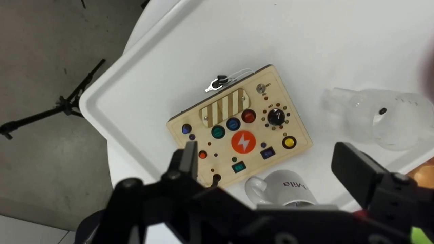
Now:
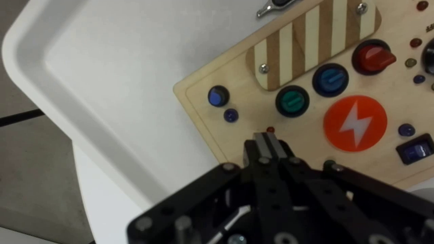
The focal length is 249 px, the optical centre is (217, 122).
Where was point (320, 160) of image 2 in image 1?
[231, 156]
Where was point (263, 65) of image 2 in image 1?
[205, 117]
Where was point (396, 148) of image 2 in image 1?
[260, 152]
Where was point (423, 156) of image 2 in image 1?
[270, 155]
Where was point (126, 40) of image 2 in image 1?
[141, 96]
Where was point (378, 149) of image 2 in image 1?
[253, 152]
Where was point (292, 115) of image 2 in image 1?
[218, 138]
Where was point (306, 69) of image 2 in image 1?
[223, 119]
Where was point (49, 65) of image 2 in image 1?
[97, 106]
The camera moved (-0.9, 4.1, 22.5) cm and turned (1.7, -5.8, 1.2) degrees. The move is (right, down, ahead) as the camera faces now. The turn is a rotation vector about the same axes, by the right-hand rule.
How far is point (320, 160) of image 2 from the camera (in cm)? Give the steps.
Same point in image 1: (231, 156)
Lens distortion: small
With the camera's turn undone = (231, 156) rotated by (-1.7, 5.8, -1.2) degrees = (257, 163)
Disparity in x = 257 − 320 = -63 px
Pixels from centre = 257 − 217 = 40 px
Depth = (focal length × move right − pixels from centre × move ahead) / disparity = (249 × (-0.9) − 40 × 22.5) / (-63) = (-224.1 − 900) / (-63) = -1124.1 / (-63) = 17.8 cm
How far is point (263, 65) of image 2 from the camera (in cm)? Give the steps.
Same point in image 1: (205, 117)
Lens distortion: small
With the camera's turn undone = (205, 117) rotated by (-1.7, 5.8, -1.2) degrees = (230, 124)
Disparity in y = 124 − 65 = 59 px
Pixels from centre = 124 − 122 = 2 px
Depth = (focal length × move down − pixels from centre × move ahead) / disparity = (249 × 4.1 − 2 × 22.5) / 59 = (1020.9 − 45) / 59 = 975.9 / 59 = 16.5 cm
